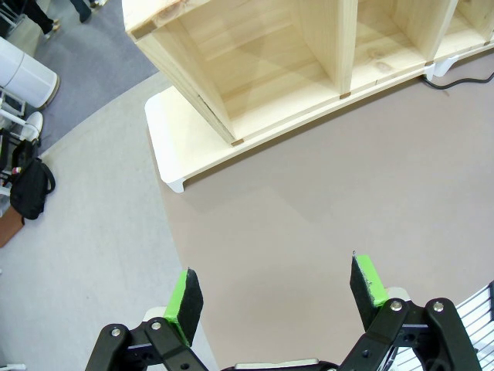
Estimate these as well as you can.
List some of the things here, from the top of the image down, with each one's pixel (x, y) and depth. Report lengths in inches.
- wooden shelf unit: [251, 69], 18.0 in
- black backpack: [29, 189], 62.4 in
- brown cardboard box: [11, 222], 67.1 in

